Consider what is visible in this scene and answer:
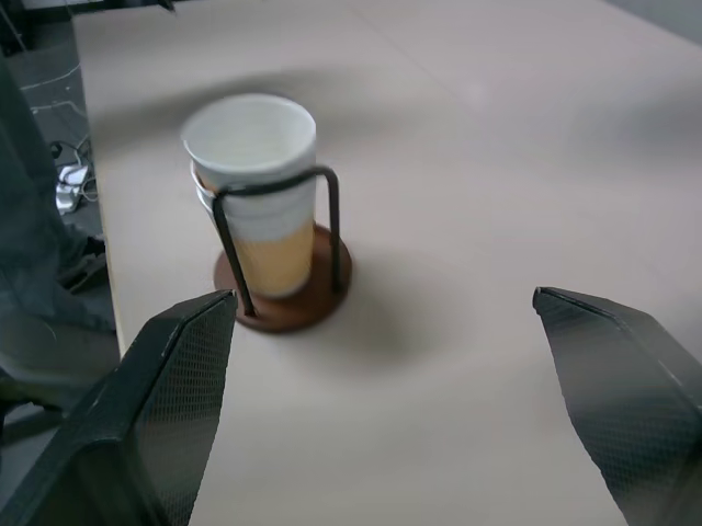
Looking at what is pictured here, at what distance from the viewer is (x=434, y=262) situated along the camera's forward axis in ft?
1.13

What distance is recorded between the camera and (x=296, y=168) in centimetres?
22.5

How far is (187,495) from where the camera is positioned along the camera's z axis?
7.0cm

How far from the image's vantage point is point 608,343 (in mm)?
76

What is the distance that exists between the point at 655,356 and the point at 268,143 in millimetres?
217

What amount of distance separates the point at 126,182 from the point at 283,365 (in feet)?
0.82

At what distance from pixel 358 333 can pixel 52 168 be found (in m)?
0.98

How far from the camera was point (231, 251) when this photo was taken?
0.834ft

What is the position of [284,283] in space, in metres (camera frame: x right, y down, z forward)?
(-0.041, 0.014, 0.294)

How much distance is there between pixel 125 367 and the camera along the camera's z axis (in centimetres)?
6.6

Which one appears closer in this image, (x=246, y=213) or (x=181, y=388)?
(x=181, y=388)

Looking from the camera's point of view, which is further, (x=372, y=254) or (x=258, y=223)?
(x=372, y=254)

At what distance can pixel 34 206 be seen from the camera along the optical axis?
2.795 feet

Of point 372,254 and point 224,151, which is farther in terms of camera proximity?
point 372,254

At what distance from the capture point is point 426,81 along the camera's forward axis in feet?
1.73

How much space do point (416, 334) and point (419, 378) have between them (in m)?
0.03

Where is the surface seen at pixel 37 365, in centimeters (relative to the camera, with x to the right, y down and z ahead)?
(-29.6, 10.0, 41.4)

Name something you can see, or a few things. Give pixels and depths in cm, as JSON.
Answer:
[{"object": "holder", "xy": [282, 289], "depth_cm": 30.0}, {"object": "cups", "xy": [256, 178], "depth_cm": 21.7}]
